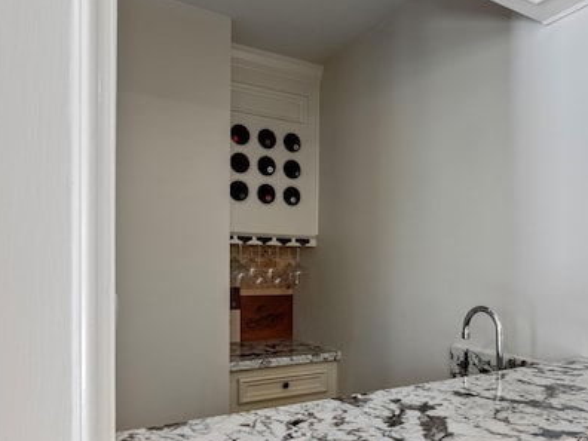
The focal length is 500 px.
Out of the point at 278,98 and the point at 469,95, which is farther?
the point at 278,98

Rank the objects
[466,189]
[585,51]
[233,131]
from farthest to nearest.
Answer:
[233,131] > [466,189] > [585,51]

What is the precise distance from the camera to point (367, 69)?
2674mm

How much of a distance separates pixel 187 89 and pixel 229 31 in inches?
15.7

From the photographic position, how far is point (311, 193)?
3087 millimetres

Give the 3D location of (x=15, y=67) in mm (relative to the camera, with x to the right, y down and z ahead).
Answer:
(-311, -169, 620)

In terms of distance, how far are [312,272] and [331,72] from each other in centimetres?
120

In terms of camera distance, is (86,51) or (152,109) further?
(152,109)

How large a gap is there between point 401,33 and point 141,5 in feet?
3.88

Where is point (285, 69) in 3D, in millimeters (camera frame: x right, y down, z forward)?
(-33, -880, 3046)

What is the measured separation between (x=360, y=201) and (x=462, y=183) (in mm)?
772

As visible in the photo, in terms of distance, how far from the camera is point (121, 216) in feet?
7.23

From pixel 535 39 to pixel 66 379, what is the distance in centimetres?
164

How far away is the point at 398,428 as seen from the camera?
79 centimetres

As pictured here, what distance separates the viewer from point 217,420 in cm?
86

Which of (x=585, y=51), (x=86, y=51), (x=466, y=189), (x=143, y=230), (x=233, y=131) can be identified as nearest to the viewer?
(x=86, y=51)

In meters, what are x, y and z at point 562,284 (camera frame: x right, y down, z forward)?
(0.81, 0.19, 1.41)

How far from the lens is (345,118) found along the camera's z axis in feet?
9.38

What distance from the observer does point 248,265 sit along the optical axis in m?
3.05

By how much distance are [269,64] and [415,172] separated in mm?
1225

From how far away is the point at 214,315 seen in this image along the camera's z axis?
2.36m

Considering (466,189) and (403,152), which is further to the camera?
(403,152)

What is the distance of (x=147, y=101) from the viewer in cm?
235
